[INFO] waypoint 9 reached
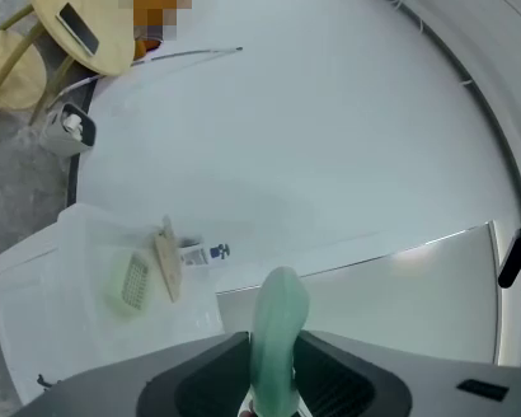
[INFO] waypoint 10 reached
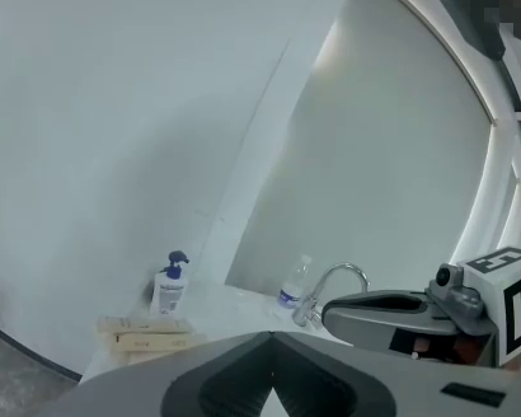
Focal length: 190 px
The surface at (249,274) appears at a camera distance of 29.5 inches.
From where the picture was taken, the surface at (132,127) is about 18.0 inches away.
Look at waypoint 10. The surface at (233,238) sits 21.2 inches from the camera.
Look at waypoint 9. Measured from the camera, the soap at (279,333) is 3.5 inches away.
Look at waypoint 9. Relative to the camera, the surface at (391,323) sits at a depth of 27.7 inches.
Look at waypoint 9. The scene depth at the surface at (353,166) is 29.2 inches.
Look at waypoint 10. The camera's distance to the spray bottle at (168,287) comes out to 15.2 inches.
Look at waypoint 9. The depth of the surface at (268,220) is 27.7 inches.
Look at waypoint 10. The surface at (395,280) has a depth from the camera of 33.1 inches.
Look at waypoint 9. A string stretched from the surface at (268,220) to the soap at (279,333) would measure 24.3 inches.
